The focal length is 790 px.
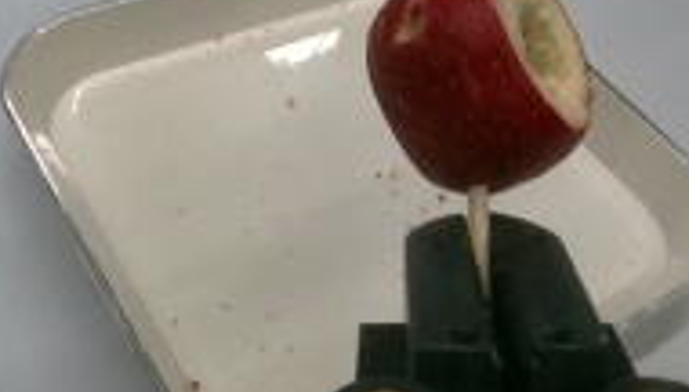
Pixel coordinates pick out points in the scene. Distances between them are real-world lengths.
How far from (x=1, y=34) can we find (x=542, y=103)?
0.195 m

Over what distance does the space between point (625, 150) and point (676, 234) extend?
2.9 centimetres

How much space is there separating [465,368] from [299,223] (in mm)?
128

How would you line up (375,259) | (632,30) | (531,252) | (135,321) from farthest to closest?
(632,30) → (375,259) → (135,321) → (531,252)

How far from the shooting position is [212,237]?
0.644 ft

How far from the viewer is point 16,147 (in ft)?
0.695

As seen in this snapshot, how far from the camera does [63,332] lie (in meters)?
0.179

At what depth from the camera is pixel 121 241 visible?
0.635ft

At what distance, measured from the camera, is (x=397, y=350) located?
3.42 inches

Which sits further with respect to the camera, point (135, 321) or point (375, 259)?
point (375, 259)

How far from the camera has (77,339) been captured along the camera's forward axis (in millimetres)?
178

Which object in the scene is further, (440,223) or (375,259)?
(375,259)

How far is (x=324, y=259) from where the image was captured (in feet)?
0.641

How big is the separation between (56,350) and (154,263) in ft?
0.096

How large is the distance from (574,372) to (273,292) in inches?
4.76

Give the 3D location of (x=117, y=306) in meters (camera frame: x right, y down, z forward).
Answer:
(-0.046, 0.023, 0.163)

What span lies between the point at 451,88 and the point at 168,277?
0.381 ft

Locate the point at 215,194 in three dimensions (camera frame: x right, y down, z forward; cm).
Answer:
(-3.3, 0.0, 20.5)

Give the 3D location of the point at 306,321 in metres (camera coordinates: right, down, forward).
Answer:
(-0.009, 0.029, 0.184)

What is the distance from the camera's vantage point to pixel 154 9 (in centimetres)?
22.9

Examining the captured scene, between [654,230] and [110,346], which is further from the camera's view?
[654,230]

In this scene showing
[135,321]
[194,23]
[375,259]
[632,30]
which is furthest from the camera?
[632,30]

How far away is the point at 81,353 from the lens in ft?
0.578
